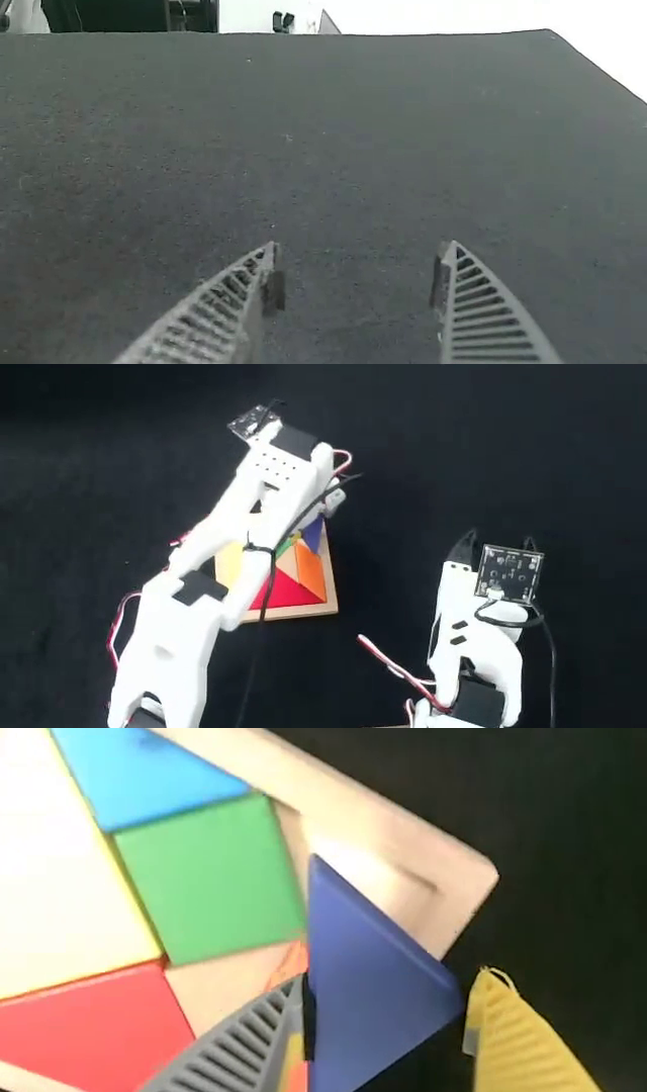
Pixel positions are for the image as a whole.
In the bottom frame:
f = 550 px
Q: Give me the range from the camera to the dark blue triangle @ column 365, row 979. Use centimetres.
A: 12.6cm
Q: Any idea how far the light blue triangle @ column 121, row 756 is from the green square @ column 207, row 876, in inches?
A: 1.2in
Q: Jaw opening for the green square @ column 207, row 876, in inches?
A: 1.4in
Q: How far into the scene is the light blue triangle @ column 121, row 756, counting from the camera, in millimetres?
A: 116mm
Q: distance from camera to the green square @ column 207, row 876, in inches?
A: 5.1in
